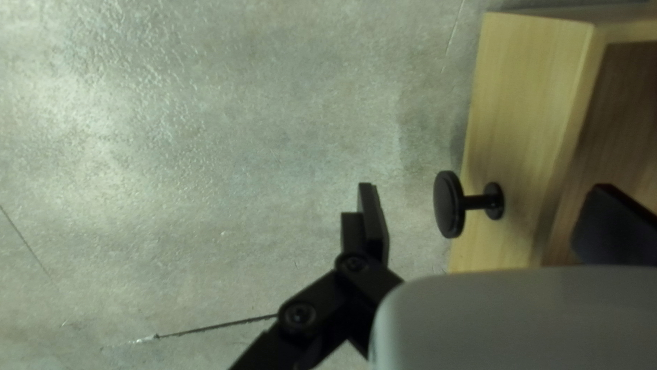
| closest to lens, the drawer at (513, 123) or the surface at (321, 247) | drawer at (513, 123) |
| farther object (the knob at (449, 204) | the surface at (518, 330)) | knob at (449, 204) |
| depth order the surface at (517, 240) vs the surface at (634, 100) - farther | surface at (634, 100) |
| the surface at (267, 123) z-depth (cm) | 18.5 |
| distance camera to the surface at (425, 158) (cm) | 20.3 |
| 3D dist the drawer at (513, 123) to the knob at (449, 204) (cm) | 4.1 |
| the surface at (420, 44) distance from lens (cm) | 17.4 |
